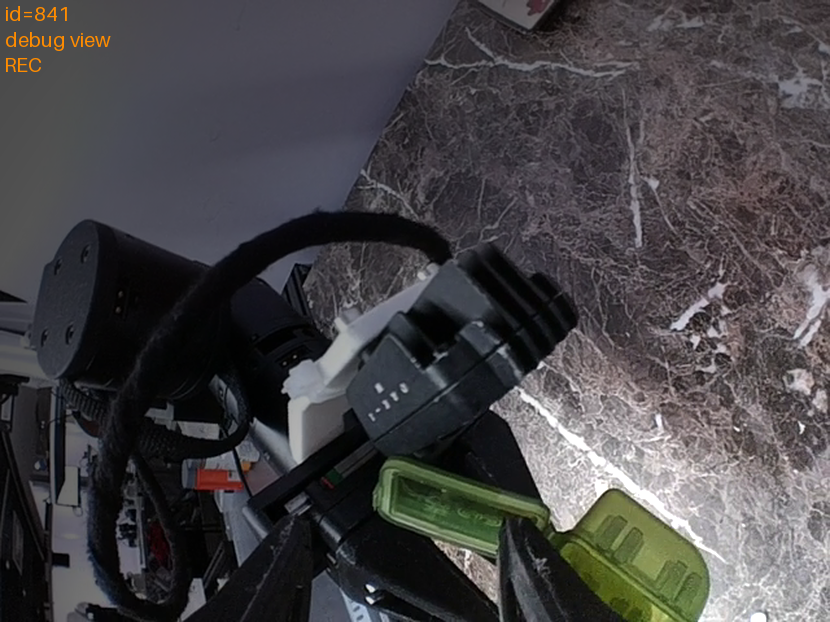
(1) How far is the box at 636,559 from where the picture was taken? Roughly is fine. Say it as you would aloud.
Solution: eight centimetres
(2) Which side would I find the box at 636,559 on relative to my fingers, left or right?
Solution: right
